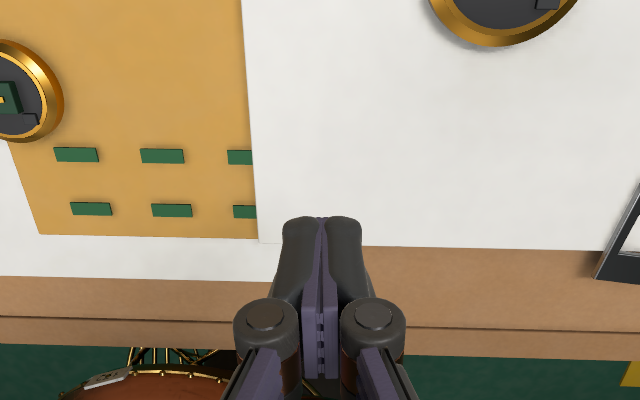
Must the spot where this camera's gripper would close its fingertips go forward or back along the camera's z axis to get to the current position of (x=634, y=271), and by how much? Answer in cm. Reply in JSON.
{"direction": "forward", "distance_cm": 24.1}

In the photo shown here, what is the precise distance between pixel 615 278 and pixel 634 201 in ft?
0.248

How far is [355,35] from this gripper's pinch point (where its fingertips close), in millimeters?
214

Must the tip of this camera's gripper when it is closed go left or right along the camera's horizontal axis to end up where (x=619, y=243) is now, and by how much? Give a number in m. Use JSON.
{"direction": "right", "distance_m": 0.248}

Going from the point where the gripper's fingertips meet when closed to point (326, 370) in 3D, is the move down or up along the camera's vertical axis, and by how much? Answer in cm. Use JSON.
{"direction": "down", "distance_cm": 2.1}

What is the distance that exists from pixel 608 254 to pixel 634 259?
23mm

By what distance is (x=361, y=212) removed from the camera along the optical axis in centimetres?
36.4

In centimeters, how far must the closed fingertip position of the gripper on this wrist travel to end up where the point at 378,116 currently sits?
21.3

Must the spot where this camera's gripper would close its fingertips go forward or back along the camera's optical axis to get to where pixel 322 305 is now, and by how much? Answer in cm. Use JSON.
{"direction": "back", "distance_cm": 2.9}

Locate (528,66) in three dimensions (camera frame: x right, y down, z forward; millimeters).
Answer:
(146, -93, 305)

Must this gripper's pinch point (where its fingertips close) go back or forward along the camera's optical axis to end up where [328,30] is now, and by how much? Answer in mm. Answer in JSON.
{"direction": "forward", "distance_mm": 164}

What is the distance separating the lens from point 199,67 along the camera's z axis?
0.320 m

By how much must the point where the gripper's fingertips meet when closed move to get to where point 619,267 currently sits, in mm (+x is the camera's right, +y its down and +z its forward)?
(256, 36, 240)

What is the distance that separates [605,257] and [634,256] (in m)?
0.023

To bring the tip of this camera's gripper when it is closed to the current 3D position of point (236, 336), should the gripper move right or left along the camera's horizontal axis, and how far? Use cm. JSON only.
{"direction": "left", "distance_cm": 1.9}

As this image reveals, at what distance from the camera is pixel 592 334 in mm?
431

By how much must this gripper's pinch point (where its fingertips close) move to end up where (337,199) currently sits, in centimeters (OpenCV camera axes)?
(1.4, -2.3, 22.4)

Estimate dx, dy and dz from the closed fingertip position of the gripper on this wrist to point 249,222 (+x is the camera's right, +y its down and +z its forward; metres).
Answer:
(-0.062, -0.003, 0.246)

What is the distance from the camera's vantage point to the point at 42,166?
36.1 centimetres

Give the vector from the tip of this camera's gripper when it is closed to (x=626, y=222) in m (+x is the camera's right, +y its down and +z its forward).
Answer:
(0.247, -0.004, 0.219)
